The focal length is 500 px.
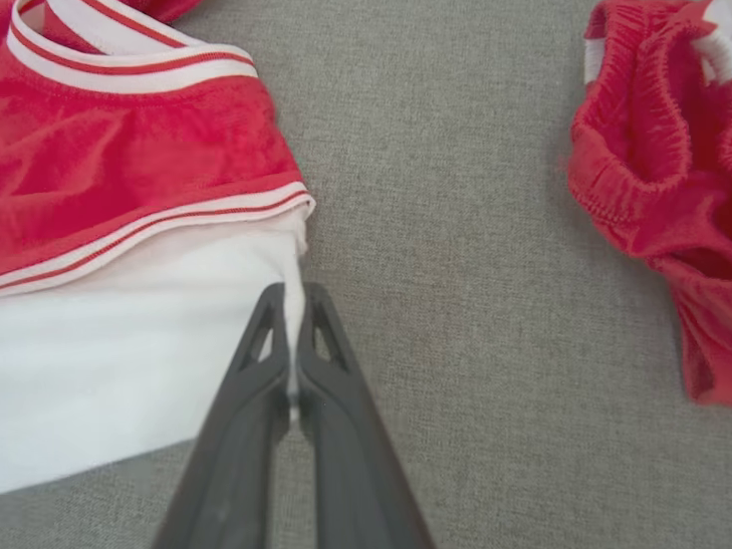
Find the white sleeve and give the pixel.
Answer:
(70,365)

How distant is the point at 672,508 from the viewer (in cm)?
16.3

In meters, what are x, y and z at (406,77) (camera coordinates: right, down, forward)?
(0.017, -0.084, 0.210)

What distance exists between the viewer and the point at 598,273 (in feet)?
0.599

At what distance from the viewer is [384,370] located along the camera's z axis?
17.4 centimetres

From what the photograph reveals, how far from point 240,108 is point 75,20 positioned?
0.078 metres

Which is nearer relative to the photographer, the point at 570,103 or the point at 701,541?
the point at 701,541

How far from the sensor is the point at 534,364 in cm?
17.4

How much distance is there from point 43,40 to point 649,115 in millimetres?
223

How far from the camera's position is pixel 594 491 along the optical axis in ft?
0.540

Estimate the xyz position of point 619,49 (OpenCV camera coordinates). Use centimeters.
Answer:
(8.4, -7.5, 16.8)

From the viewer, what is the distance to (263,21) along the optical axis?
0.736 feet

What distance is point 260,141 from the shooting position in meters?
0.186

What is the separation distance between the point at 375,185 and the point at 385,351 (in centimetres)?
6.4

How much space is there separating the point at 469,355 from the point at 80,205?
0.147 metres

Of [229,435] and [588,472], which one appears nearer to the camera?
[229,435]

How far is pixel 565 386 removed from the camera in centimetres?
17.2

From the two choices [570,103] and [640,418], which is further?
[570,103]
